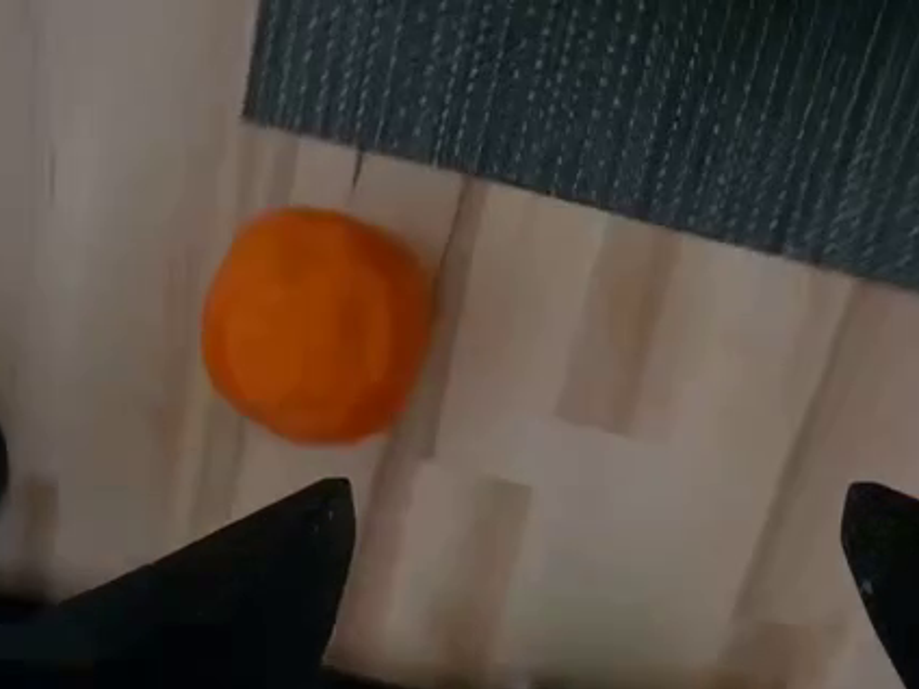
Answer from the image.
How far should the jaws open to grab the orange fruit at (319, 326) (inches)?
2.6 inches, roughly.

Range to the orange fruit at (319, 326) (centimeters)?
I'd estimate 19.8 centimeters.

